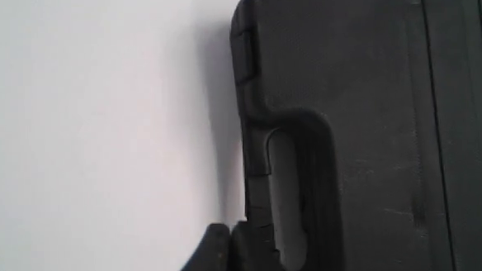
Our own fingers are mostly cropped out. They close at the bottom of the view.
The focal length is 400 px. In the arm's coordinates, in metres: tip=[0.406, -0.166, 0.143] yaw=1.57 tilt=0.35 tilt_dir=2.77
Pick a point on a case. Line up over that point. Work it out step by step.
Case: at (378, 145)
Going straight down, the gripper lands at: (197, 195)
Error right in the image ~ 0.108 m
Error up in the image ~ 0.037 m
Image right, in the arm's axes = (cos(yaw), sin(yaw)) = (cos(1.57), sin(1.57)) = (0.001, 1.000)
Image up, in the arm's axes = (-sin(yaw), cos(yaw)) = (-1.000, 0.001)
Move = error right * image right + error up * image up = 0.108 * (0.001, 1.000) + 0.037 * (-1.000, 0.001) = (-0.037, 0.108) m
Target = tip + move = (0.406, -0.166) + (-0.037, 0.108) = (0.369, -0.058) m
Length of the move = sqrt((-0.037)**2 + 0.108**2) = 0.114 m
Lined up already (within 0.02 m)? 0.114 >= 0.02, so no
